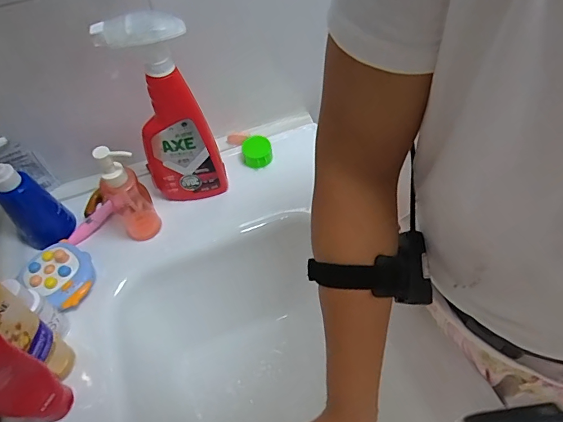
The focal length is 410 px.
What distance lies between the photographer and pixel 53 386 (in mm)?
418

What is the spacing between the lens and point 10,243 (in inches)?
22.14

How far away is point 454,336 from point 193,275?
1.103 ft

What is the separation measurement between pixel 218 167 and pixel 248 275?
0.526 feet

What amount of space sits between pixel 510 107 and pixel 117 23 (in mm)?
358

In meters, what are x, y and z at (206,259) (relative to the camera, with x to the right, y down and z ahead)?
(-0.104, 0.067, 0.570)

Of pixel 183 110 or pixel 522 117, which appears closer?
pixel 522 117

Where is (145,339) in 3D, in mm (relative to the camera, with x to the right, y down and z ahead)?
(-182, 173, 554)

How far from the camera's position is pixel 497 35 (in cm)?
19.9

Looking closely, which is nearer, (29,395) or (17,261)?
(29,395)

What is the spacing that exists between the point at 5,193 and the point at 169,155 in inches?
7.56

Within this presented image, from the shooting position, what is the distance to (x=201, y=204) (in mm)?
632

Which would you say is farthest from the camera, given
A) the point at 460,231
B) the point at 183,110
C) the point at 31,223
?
the point at 31,223

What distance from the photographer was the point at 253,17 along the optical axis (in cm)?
56.4

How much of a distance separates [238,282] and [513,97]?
0.448m

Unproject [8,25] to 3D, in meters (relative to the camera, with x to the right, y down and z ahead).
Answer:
(-0.325, -0.221, 0.492)

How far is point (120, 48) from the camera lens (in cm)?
40.7

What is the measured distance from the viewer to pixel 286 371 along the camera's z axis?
58.7 centimetres

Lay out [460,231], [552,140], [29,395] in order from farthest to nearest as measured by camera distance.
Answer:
[29,395], [460,231], [552,140]

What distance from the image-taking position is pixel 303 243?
601mm

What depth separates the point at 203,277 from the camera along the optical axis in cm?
57.6

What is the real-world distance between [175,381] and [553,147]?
1.706 ft
